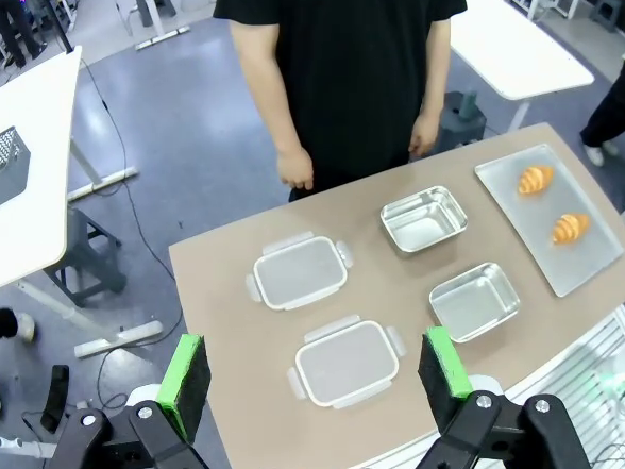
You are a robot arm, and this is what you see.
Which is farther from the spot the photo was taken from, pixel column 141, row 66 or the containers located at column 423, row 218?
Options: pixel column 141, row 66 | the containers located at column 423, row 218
pixel column 141, row 66
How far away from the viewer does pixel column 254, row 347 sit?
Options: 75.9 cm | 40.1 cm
75.9 cm
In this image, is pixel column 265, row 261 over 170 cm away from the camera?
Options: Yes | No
No
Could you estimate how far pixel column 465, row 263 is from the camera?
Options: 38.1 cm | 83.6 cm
83.6 cm
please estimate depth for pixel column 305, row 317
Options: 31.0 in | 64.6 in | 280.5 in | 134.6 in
31.0 in
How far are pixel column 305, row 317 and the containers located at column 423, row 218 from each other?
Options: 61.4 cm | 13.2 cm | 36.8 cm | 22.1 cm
36.8 cm
